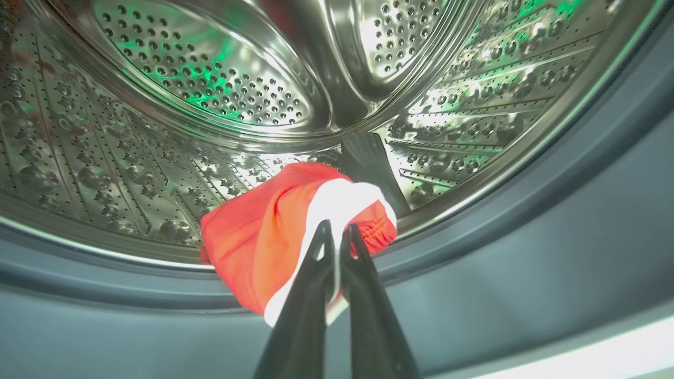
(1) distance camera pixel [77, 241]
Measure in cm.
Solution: 14.7 cm.
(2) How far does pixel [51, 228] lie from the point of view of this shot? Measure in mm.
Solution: 142 mm.
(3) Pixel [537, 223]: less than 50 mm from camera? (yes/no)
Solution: No.
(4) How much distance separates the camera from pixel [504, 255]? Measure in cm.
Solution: 12.4 cm.
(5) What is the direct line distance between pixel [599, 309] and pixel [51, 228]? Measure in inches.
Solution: 10.6 in.
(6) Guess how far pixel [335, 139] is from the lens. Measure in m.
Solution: 0.410 m.
